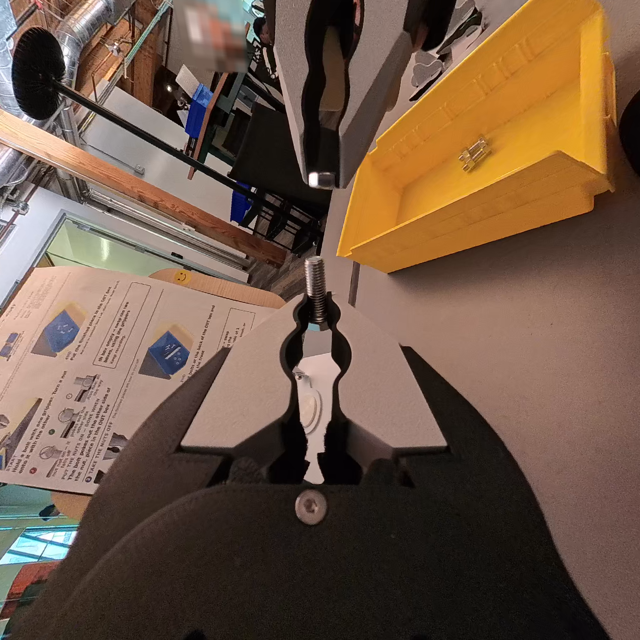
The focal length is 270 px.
**Does the camera see the yellow bin @ x=426, y=221 from a shorter distance than the pole @ x=144, y=134?**
Yep

**What's farther from the viewpoint: the grey table @ x=519, y=363 or the instruction sheet @ x=104, y=346?**
The instruction sheet

**please estimate depth for the silver bolt @ x=314, y=287
Give it in centimetres.**
13 centimeters

**Report the depth value at the nut @ x=321, y=179. Give it in centimetres.**
15 centimeters

